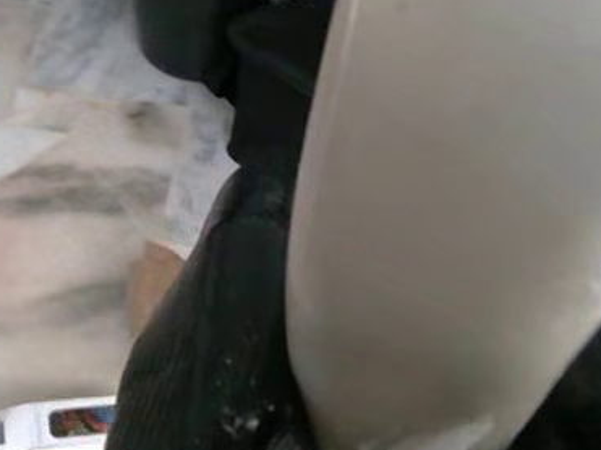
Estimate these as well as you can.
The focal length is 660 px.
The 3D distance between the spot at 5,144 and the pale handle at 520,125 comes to 103.9 centimeters.
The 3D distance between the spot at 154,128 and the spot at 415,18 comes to 103.0 centimeters.
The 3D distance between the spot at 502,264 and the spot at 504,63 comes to 2.0 centimeters.
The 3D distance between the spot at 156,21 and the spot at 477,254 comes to 105.8 centimeters.
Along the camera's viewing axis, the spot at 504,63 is 5.4 centimeters out.
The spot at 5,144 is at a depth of 97.7 centimeters.
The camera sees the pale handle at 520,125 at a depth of 5.6 centimeters.
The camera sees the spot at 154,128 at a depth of 104.7 centimeters.
